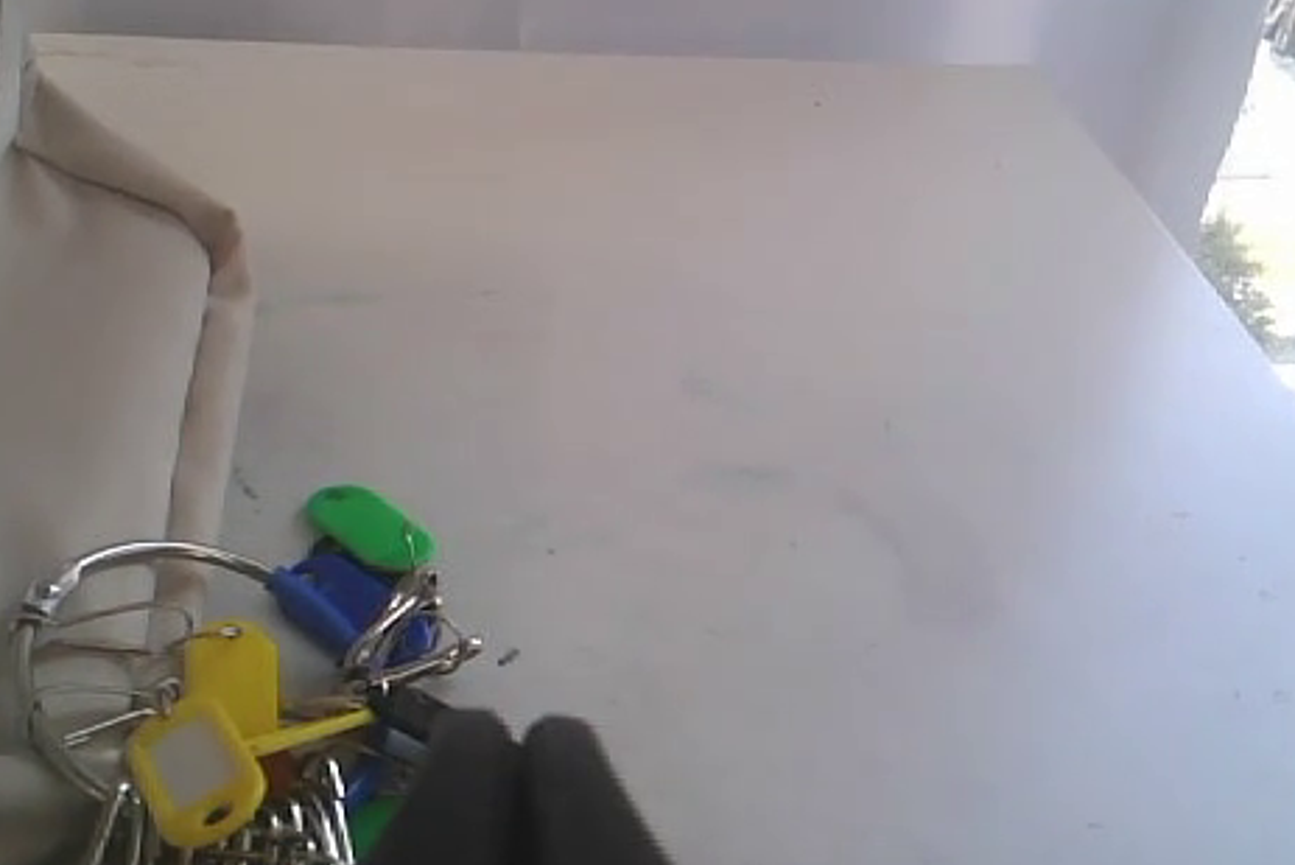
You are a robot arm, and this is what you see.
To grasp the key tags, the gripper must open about 2.1cm.
